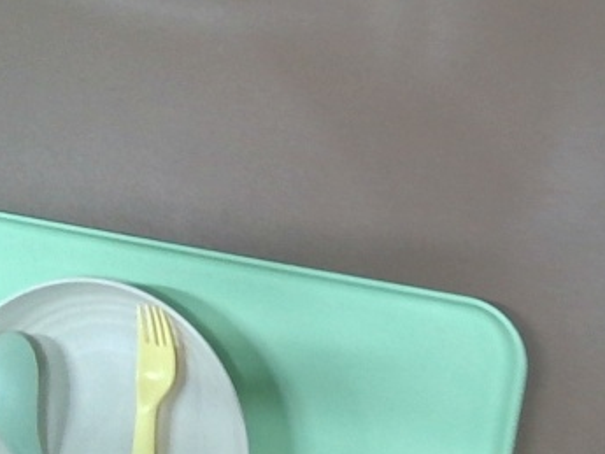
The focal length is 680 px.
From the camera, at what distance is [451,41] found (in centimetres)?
36.2

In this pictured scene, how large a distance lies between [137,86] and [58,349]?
16.2cm

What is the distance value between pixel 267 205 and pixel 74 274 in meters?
0.127

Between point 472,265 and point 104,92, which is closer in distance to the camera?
point 472,265

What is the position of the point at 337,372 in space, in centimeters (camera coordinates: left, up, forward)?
(-1.9, -7.9, 36.8)

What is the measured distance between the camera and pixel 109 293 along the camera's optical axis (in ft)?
1.307

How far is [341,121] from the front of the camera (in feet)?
1.243

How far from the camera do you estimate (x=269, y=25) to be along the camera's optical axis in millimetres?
396

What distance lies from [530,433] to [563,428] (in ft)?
0.057

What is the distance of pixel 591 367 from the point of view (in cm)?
32.7

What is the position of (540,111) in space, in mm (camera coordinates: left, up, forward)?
(-125, 61, 344)

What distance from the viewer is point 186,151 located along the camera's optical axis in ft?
1.339

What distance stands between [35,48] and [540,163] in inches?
12.29

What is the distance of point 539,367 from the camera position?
336mm

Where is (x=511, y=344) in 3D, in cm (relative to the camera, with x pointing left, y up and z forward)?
(-10.8, -6.1, 33.8)

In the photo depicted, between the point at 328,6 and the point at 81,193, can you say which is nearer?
the point at 328,6

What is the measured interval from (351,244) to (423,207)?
0.145 ft

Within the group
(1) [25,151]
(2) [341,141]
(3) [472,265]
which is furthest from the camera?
(1) [25,151]

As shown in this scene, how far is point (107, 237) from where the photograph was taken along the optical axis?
41.6 cm

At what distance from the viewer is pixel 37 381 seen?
0.404m

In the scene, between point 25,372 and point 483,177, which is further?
point 25,372

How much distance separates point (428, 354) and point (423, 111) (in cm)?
13.1

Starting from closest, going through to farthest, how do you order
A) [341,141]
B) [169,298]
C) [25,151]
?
[341,141]
[169,298]
[25,151]
